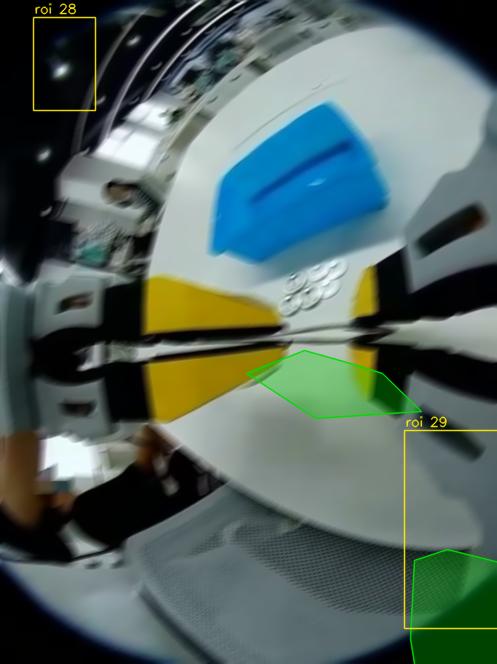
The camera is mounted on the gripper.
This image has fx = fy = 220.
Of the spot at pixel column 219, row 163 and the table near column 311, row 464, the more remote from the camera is the spot at pixel column 219, row 163.
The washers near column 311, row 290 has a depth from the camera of 17.3 cm.
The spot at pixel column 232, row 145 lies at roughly 35.8 cm from the camera.
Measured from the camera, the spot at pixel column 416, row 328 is 10.8 cm away.
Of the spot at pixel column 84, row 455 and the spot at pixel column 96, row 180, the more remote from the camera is the spot at pixel column 84, row 455.
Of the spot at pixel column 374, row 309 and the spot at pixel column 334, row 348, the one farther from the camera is the spot at pixel column 334, row 348.
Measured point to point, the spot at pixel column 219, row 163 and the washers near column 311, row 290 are 42.5 cm apart.
